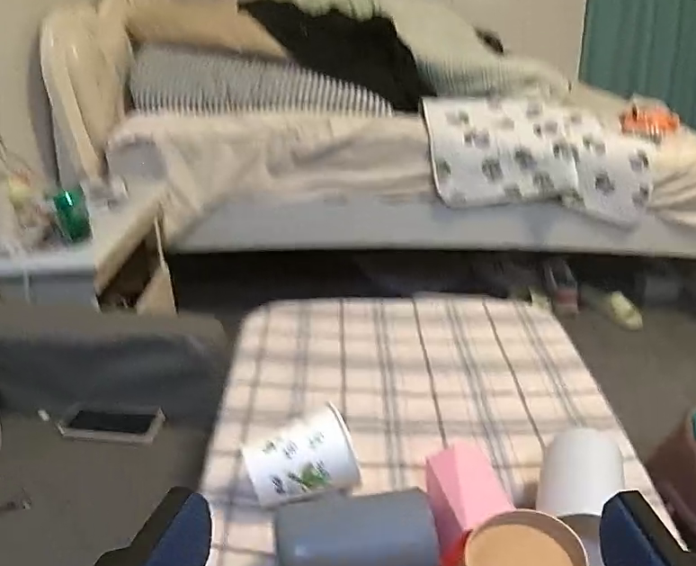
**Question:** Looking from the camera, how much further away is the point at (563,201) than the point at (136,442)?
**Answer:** 0.69 m

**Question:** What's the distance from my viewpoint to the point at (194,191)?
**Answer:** 1.43 m

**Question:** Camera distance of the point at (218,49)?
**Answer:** 1.55 m

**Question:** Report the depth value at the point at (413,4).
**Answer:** 1.92 m

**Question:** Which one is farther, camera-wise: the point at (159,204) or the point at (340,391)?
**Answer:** the point at (159,204)

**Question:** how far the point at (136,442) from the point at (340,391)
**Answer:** 0.38 m

